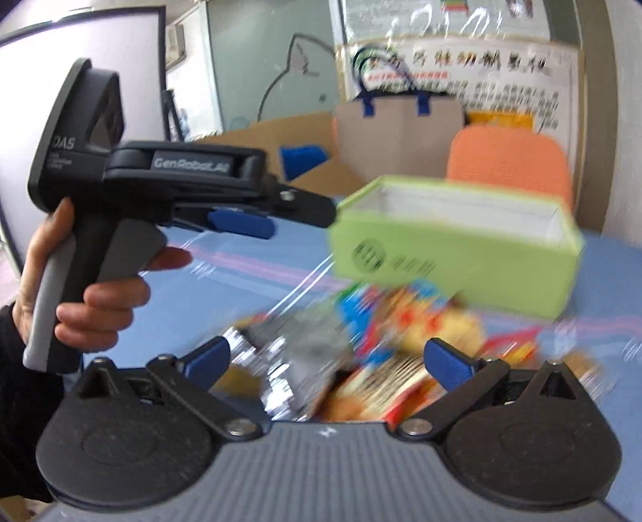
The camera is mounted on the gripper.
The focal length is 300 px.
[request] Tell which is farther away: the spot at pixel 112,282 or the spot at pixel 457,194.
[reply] the spot at pixel 457,194
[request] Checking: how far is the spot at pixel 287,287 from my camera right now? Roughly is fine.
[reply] 15 inches
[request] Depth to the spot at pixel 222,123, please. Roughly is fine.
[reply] 60 inches
